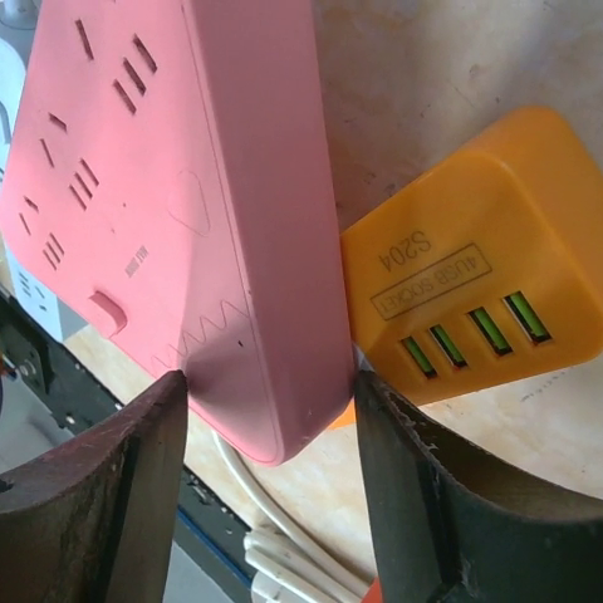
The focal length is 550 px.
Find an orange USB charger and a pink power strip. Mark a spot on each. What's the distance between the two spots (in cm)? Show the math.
Orange USB charger: pixel (498, 260), depth: about 10.5 cm
Pink power strip: pixel (168, 212), depth: about 11.8 cm
Gap in the image plane: about 6.8 cm
Depth gap = 11.8 - 10.5 = 1.3 cm
Straight-line distance = sqrt(gap in the image plane^2 + depth gap^2) = sqrt(6.8^2 + 1.3^2) = 6.9 cm
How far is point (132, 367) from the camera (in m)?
0.335
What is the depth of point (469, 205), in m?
0.103
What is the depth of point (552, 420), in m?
0.156
